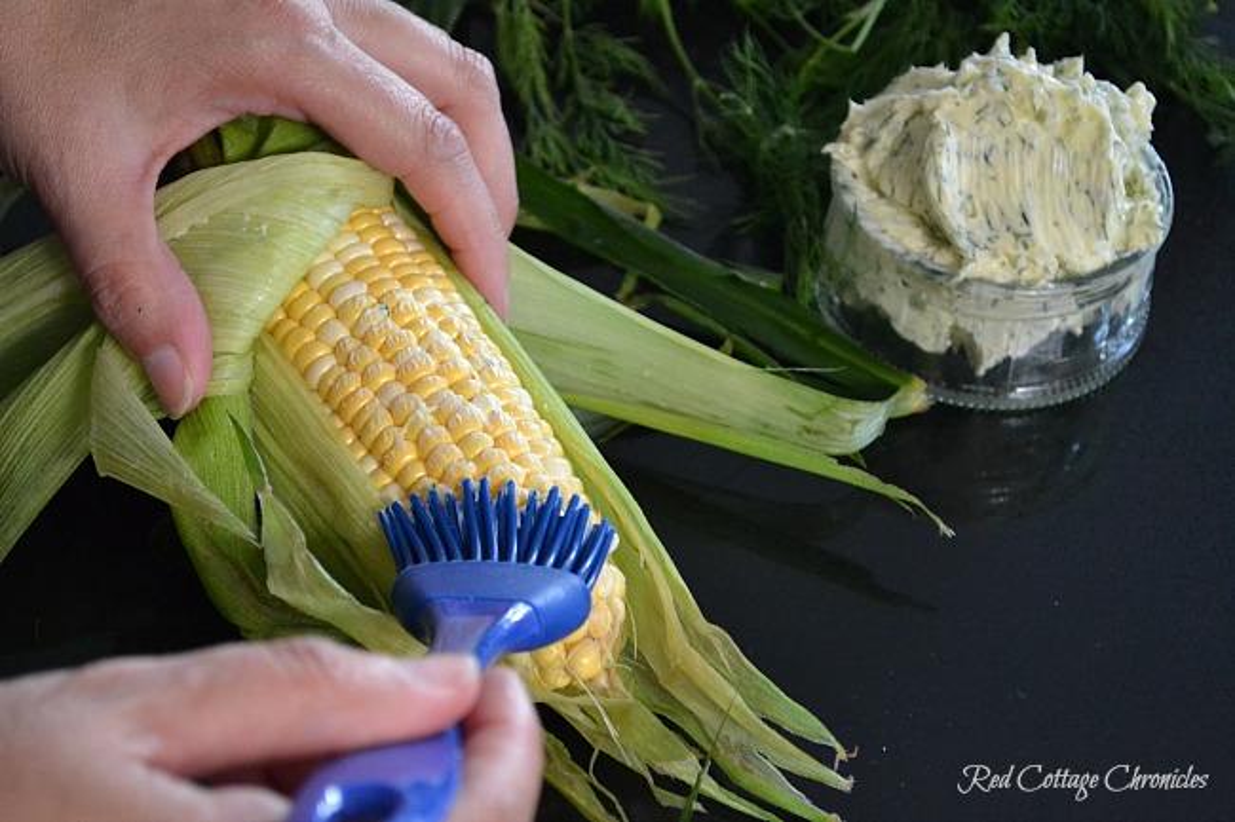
Which one is closer up, the surface at [732, 76] or the glass jar near [983, 316]? Answer: Should be the glass jar near [983, 316].
distance from camera to the dill butter in jar near [996, 228]? Give it in cm. Answer: 61.3 cm or so.
Nearer to camera: the surface at [551, 80], or the surface at [249, 31]? Answer: The surface at [249, 31] is nearer the lens.
How far does the surface at [308, 652] lie from the point of view of this shot? Give it in cm. Answer: 39.9 cm from the camera.
In the actual world, the surface at [308, 652] is how far from the glass jar near [983, 316]? Give it in cm. Answer: approx 26.8 cm
